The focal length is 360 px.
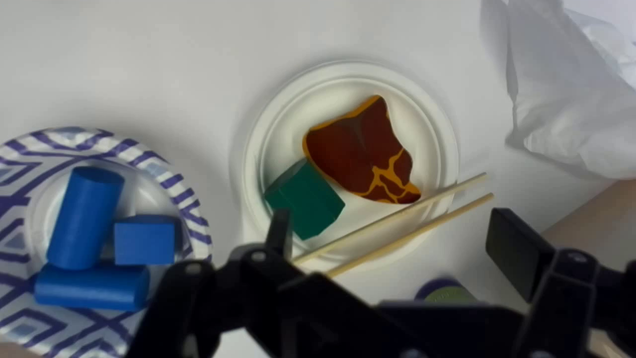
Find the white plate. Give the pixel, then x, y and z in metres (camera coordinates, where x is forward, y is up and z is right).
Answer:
(427,134), at (0.276, 0.035, 0.080)

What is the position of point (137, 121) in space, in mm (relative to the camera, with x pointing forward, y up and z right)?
(251, 41, -126)

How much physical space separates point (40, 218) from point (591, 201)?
0.420 meters

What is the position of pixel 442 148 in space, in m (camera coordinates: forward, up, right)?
(0.276, 0.024, 0.092)

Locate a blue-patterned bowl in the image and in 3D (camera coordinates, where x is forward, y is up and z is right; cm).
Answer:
(191, 199), at (22.5, -1.1, -8.0)

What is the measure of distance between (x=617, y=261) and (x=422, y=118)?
0.519 feet

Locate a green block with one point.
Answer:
(310, 204)

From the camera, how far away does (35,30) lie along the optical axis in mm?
232

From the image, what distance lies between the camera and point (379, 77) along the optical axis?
25.8 centimetres

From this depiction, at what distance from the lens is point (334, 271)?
283 mm

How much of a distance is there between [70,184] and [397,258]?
234mm

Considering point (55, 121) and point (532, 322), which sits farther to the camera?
point (55, 121)

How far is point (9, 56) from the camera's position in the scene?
0.764ft

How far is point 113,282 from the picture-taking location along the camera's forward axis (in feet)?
0.779

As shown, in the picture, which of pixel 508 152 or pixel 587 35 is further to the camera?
pixel 508 152

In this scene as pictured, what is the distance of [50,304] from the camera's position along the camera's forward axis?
23.5cm

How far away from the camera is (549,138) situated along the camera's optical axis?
27.4 cm

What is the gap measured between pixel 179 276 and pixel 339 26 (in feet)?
0.690

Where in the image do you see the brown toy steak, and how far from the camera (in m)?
[360, 149], 0.256 m

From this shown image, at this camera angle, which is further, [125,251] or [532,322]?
[125,251]

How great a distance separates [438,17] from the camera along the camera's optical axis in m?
0.263
